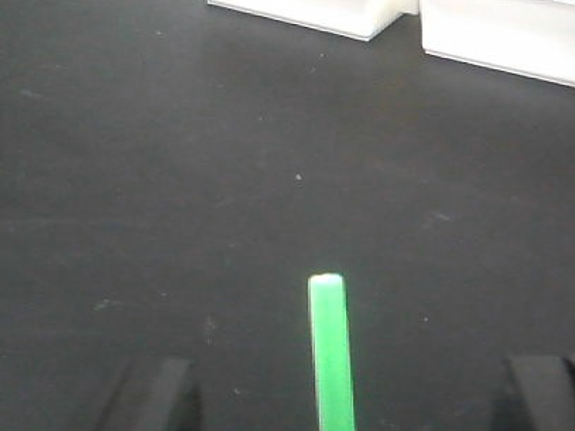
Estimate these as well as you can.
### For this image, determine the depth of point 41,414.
The camera is 0.22 m from point 41,414.

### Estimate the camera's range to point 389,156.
0.32 m.

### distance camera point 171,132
Close to 0.35 m.

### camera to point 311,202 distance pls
I'd say 0.29 m.

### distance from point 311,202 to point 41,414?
Looks like 0.13 m.

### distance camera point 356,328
It's about 0.23 m away.

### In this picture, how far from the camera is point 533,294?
Point 533,294 sits about 0.24 m away.

